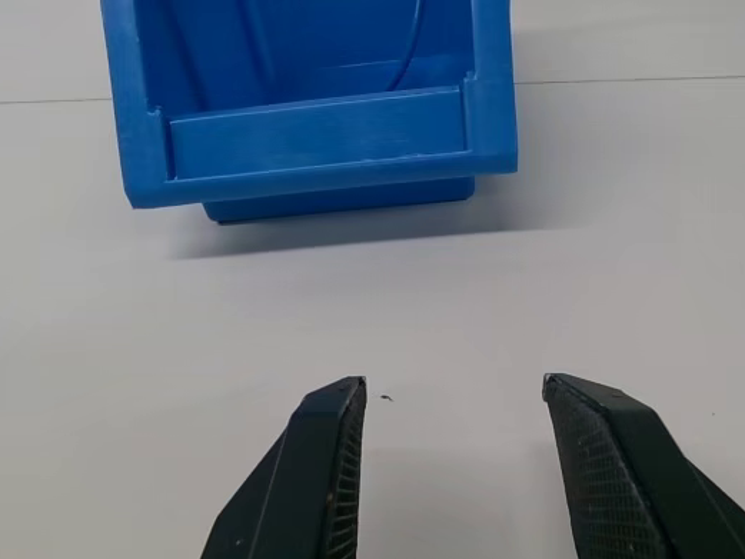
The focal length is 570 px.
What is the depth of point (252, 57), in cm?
22.3
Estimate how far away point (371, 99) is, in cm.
16.7
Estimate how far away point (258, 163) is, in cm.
17.1
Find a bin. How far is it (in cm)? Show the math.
Pixel: (296, 120)
Opposite edges: (115, 110), (514, 110)
Size in pixels = 514 - 115 = 399 px
Real size: about 12.1 cm
Depth = focal length * real size / size in pixels = 570 * 12.1 / 399 = 17.3 cm
